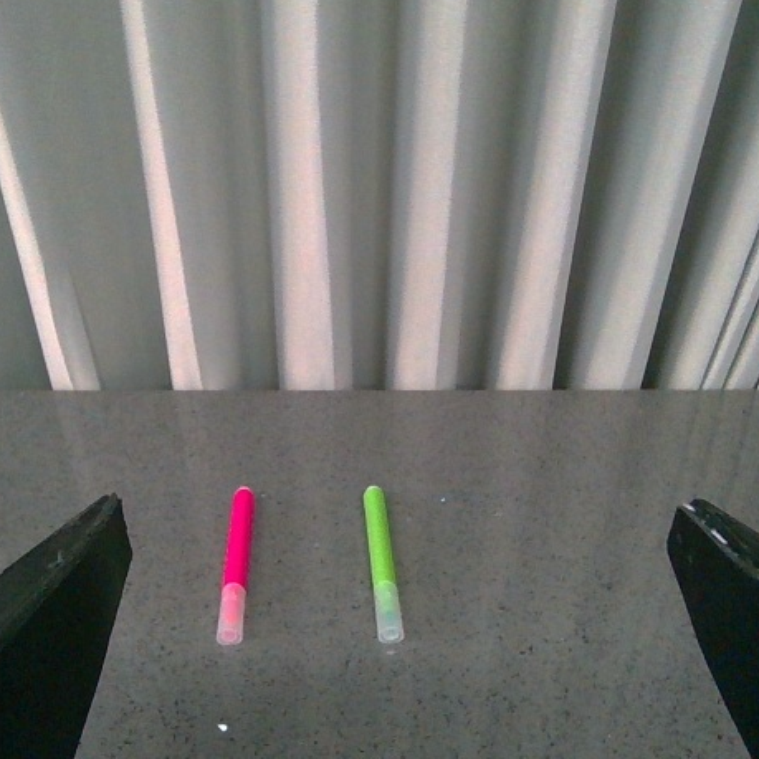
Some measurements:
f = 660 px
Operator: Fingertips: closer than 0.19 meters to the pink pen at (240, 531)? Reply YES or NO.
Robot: NO
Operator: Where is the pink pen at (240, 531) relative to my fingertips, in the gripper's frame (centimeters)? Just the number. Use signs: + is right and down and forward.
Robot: [-7.6, 26.6, 27.4]
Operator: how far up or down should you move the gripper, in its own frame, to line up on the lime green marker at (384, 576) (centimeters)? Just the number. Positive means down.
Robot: 26.6
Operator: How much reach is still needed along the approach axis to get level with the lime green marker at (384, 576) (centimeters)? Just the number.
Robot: 23.2
